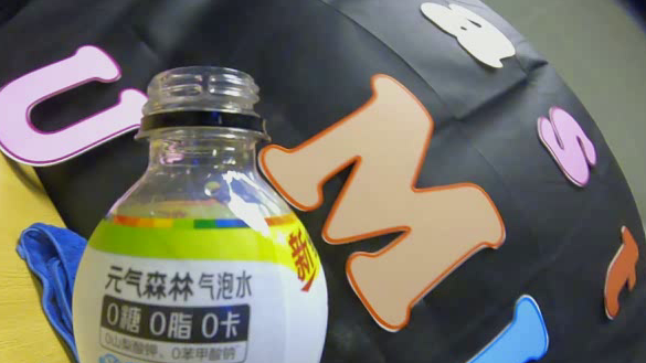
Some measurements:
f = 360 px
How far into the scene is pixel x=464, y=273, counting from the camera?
563 mm
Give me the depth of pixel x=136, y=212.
63 mm
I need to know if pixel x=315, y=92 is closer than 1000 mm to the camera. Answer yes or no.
yes
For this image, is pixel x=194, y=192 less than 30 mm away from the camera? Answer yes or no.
no
